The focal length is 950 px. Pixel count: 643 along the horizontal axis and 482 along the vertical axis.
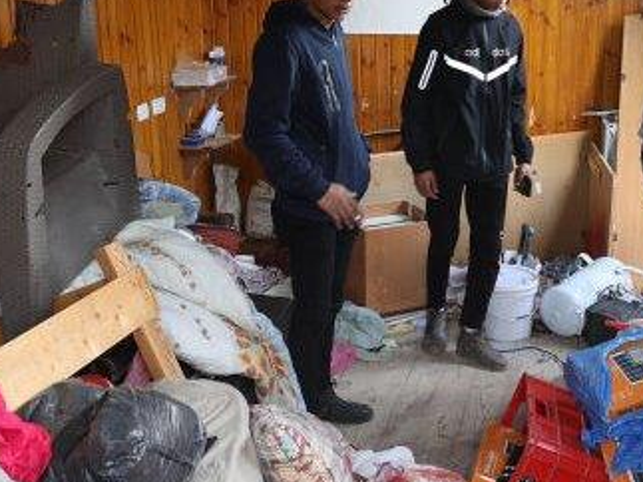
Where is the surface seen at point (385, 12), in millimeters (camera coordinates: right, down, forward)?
(400, -1357, 5675)

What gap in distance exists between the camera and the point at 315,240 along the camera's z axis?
333 cm

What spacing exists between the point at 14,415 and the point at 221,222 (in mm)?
3340

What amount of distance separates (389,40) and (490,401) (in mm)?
2739

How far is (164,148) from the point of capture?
542 centimetres

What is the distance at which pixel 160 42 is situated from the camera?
544 centimetres

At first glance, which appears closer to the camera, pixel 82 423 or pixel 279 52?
pixel 82 423

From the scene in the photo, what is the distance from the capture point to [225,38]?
6027 mm

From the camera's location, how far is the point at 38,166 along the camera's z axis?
2.58 metres

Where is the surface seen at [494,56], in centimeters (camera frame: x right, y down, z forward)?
(69, -73, 369)

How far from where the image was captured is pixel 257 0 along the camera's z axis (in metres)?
5.90

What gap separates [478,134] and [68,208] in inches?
64.3

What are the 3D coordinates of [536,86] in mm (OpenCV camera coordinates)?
(1310, -933, 5619)

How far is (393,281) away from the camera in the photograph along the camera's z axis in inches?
180

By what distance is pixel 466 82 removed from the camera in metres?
3.68

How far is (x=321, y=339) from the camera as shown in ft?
11.4

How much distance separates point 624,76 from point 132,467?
377cm

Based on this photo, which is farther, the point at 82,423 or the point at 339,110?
the point at 339,110

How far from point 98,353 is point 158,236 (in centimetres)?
87

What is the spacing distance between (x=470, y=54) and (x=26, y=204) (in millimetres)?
1843
